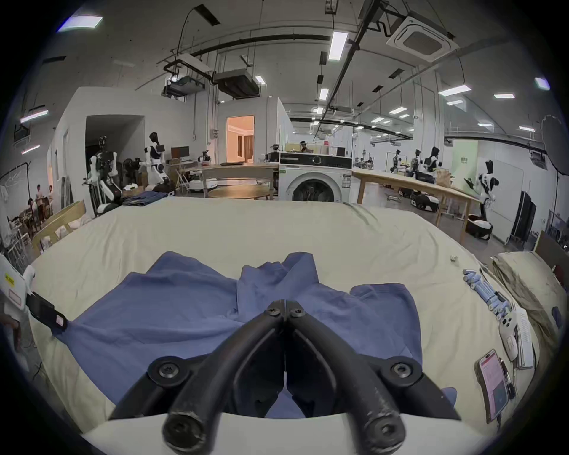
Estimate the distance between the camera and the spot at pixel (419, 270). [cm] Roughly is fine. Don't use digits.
thirty-six centimetres
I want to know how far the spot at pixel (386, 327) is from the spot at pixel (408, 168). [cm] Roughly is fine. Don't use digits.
six hundred ninety centimetres
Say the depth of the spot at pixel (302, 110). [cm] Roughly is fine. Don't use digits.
seven hundred fifteen centimetres
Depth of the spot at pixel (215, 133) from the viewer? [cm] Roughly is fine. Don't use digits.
five hundred forty-seven centimetres
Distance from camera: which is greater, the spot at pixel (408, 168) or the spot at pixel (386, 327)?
the spot at pixel (408, 168)
